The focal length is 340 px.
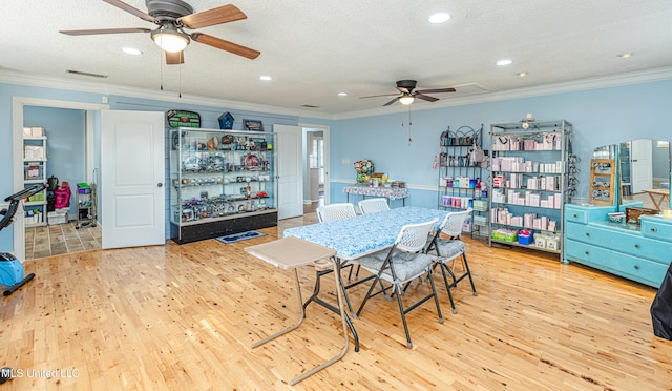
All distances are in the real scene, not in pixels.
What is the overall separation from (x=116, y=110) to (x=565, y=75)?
20.0 ft

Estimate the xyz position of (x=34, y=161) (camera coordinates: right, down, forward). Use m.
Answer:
(-5.84, -0.66, 6.50)

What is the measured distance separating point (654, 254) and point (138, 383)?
4.62 metres

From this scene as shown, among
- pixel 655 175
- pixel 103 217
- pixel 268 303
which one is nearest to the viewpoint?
pixel 268 303

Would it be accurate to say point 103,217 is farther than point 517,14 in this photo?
Yes

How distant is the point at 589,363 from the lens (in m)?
2.27

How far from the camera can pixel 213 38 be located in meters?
2.31

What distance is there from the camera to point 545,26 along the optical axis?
271cm

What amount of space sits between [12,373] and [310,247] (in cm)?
204

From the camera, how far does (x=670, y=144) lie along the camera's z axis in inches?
156

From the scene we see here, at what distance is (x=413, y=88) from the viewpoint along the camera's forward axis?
444 cm

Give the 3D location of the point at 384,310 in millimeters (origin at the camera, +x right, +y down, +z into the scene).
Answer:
(441, 1039, 3037)

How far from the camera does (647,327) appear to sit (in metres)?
2.71

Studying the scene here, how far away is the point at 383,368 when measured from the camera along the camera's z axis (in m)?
2.22

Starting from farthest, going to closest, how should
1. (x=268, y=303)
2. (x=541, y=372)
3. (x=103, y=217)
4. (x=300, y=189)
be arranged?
(x=300, y=189) > (x=103, y=217) > (x=268, y=303) > (x=541, y=372)

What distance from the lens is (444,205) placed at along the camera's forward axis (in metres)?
5.87

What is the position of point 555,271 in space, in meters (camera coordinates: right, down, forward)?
(2.66, 0.92, 4.06)

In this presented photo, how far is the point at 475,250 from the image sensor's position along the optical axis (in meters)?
4.93

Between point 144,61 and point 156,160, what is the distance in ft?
6.08

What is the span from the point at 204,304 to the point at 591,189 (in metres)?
4.87

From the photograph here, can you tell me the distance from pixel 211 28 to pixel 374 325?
2.81 meters

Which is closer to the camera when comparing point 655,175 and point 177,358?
point 177,358
